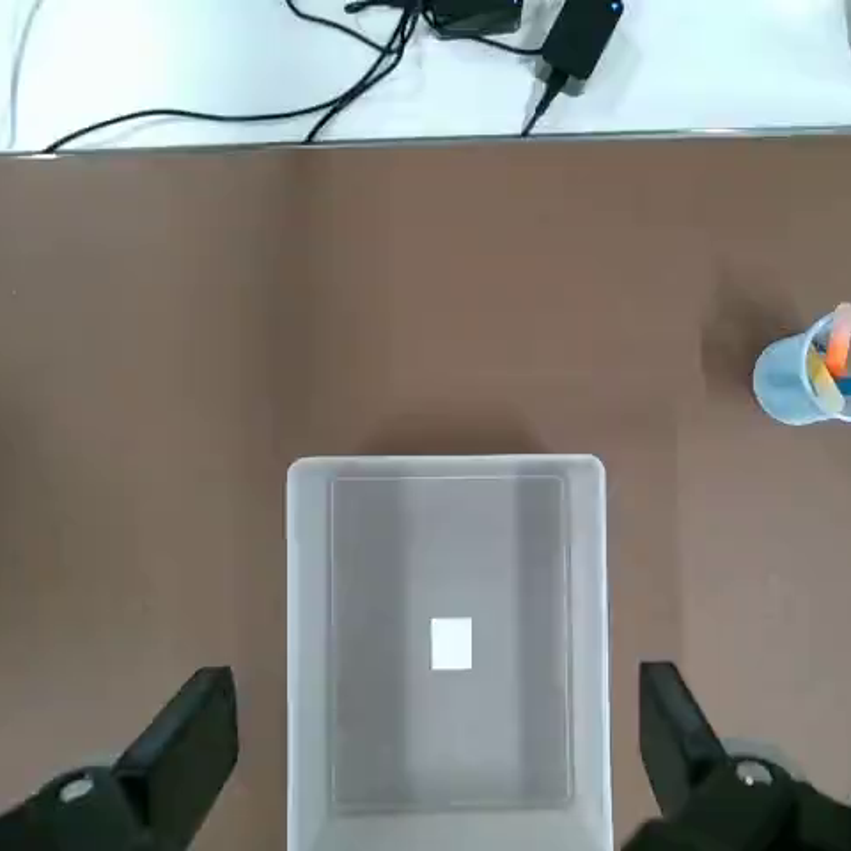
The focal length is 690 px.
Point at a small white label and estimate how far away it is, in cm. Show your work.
Pixel: (452, 644)
Edge pixels: (452, 617), (452, 671)
Apparent size = 671 - 617 = 54 px
Real size ≈ 4.6 cm
Distance from the camera = focal length · real size / apparent size = 690 · 4.6 / 54 = 58.8 cm
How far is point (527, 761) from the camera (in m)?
0.598
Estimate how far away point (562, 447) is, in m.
0.621
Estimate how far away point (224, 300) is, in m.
0.620
